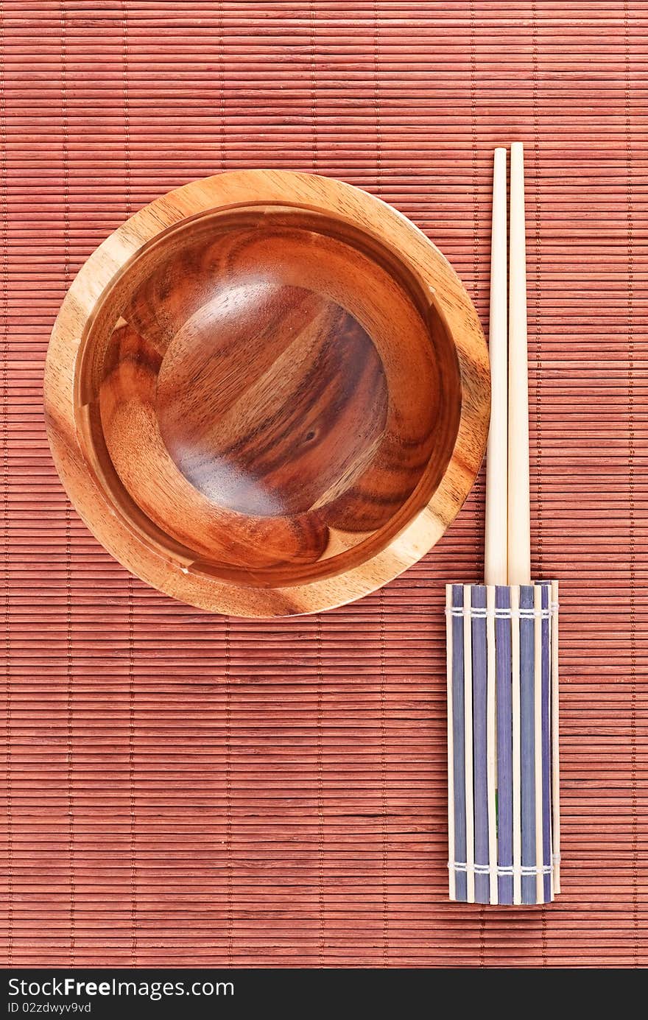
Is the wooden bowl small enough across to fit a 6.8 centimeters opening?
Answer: No.
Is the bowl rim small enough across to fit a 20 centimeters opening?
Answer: Yes.
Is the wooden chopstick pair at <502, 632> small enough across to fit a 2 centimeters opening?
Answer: No.
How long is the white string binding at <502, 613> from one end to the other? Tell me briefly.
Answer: 3.5 centimeters or so.
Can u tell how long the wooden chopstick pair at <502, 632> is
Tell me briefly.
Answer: close to 24.6 centimeters
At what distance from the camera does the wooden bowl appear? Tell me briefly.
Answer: Close to 41.2 centimeters.
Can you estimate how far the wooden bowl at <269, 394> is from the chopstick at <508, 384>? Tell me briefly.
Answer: Roughly 8.0 centimeters.
